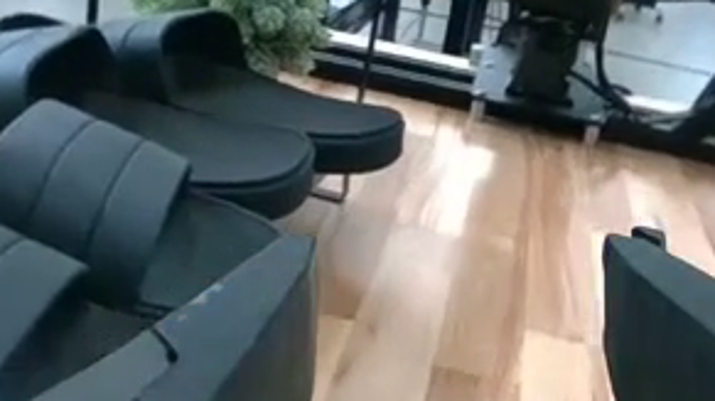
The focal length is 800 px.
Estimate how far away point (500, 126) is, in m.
0.75
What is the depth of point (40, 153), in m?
0.30
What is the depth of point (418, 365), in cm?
40.1
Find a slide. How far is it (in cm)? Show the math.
Location: (180, 55)
Edges: (103, 23), (402, 147)
Apparent size = sqrt((402 - 103)**2 + (147 - 23)**2) = 324 px
Real size ~ 19.4 cm
Distance = focal length * real size / apparent size = 800 * 19.4 / 324 = 47.9 cm
